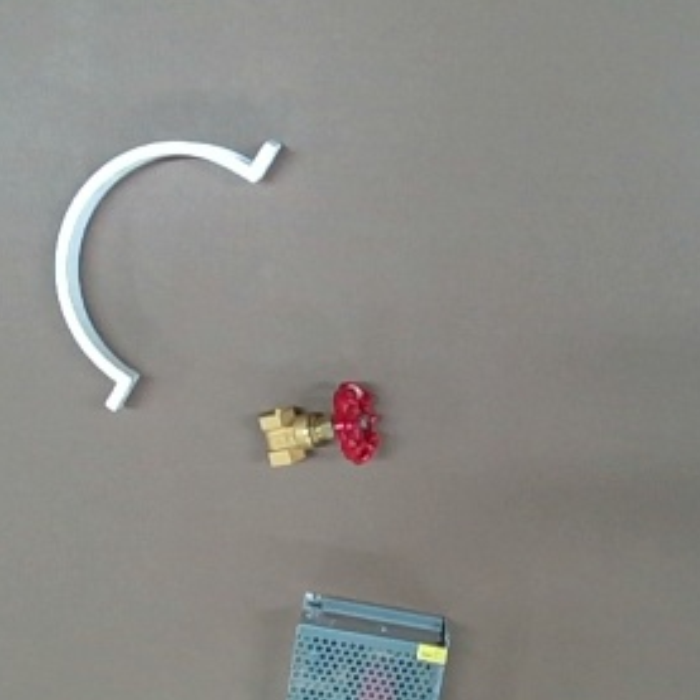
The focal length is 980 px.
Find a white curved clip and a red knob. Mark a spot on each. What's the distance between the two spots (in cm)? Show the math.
White curved clip: at (140, 157), depth ≈ 61.4 cm
Red knob: at (357, 418), depth ≈ 61.0 cm
Gap across the image ≈ 21.3 cm
Depth gap = 61.4 - 61.0 = 0.4 cm
Straight-line distance = sqrt(gap across the image^2 + depth gap^2) = sqrt(21.3^2 + 0.4^2) = 21.3 cm
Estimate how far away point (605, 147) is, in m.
0.603
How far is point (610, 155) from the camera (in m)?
0.604
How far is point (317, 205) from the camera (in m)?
0.624
